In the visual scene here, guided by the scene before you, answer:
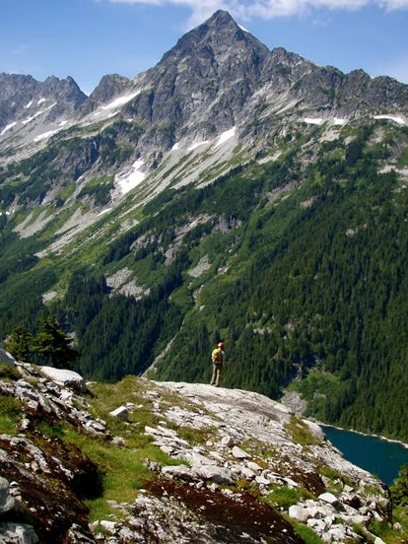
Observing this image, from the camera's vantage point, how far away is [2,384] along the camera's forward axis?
20.8m

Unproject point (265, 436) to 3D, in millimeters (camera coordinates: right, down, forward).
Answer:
(4084, 10923, 32692)

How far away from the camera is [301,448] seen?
108 ft

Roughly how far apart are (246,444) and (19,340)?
166 ft

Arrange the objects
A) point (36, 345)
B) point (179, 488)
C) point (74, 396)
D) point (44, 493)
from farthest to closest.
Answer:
point (36, 345), point (74, 396), point (179, 488), point (44, 493)

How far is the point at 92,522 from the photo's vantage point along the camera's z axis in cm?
1416

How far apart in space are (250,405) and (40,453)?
27564 mm

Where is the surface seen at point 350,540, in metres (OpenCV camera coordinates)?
(5.83, 10.72, 19.58)

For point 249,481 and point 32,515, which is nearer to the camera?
point 32,515

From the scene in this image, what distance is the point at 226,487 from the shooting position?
20252 millimetres

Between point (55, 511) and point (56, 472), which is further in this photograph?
point (56, 472)

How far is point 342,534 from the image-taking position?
1976 cm

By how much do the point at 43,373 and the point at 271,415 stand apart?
1982 centimetres

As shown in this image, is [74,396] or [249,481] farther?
[74,396]

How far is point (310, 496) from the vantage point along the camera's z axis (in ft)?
75.8

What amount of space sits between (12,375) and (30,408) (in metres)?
5.00

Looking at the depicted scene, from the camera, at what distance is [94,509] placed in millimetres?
15201

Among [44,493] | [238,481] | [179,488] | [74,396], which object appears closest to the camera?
[44,493]

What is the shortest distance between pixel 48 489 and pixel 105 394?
19.0 meters

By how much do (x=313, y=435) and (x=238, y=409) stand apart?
6667 mm

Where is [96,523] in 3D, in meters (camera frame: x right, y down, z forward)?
(-3.11, 7.27, 14.08)

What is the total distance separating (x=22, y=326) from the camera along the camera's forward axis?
71843mm

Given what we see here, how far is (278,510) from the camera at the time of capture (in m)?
20.7
